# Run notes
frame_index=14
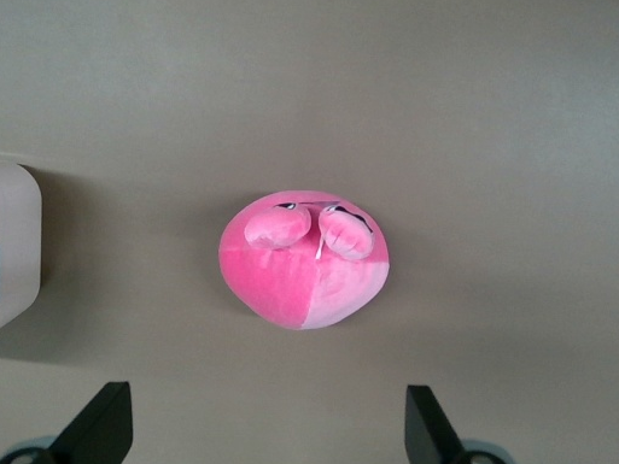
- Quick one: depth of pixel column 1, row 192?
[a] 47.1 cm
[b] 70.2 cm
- [a]
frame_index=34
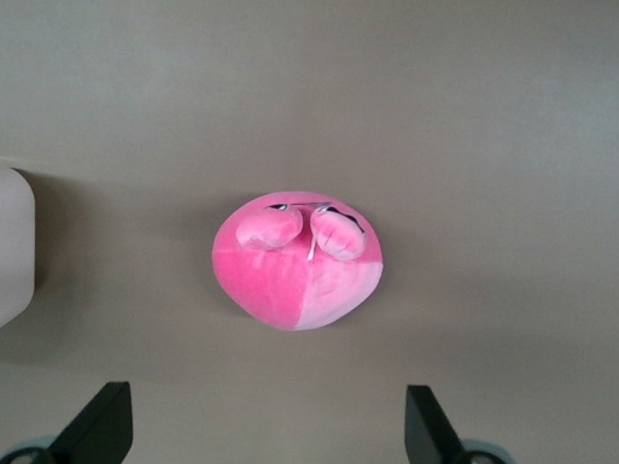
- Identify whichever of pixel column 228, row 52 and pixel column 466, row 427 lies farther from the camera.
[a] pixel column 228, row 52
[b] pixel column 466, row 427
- [b]
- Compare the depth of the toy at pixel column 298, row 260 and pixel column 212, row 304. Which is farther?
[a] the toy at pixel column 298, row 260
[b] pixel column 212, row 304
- [b]
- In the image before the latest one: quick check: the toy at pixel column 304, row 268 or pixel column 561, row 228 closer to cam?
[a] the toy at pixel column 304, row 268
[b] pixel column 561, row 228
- [a]
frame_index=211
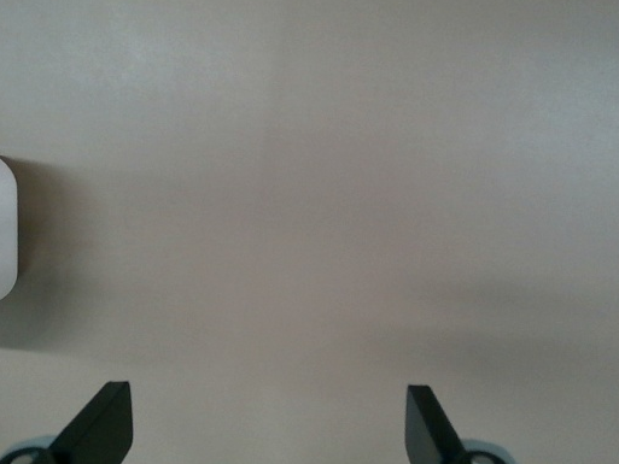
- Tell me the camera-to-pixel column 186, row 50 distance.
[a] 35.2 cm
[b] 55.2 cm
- [b]
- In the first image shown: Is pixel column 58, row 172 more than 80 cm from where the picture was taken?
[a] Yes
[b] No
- [b]
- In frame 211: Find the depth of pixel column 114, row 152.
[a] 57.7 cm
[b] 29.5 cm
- [a]
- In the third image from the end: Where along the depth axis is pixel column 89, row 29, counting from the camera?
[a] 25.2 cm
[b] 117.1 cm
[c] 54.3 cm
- [c]
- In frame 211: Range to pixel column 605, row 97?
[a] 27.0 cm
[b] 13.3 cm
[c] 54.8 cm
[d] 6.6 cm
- [c]
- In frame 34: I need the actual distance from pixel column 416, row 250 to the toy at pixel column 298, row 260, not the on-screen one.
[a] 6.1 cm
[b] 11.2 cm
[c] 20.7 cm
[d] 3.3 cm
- [c]
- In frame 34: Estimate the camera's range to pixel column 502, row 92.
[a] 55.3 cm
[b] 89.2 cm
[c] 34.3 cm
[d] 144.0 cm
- [a]
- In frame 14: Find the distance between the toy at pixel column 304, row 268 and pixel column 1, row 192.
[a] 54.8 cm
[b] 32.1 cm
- [b]
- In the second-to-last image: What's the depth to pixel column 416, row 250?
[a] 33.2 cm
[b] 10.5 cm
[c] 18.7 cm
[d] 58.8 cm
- [d]
